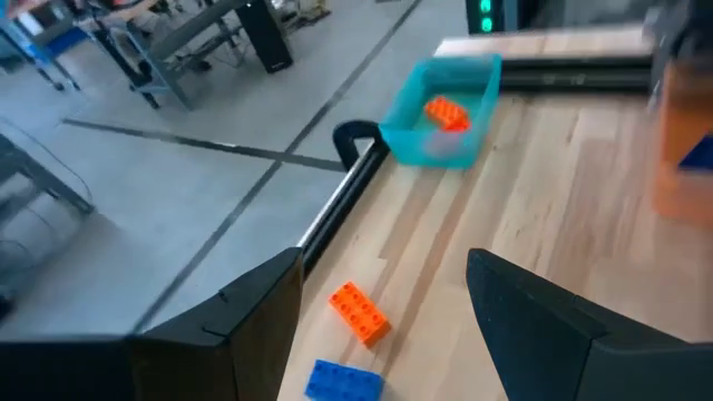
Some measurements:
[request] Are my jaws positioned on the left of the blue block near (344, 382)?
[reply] No.
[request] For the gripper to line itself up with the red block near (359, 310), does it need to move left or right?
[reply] Left.
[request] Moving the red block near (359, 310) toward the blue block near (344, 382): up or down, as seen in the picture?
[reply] Down.
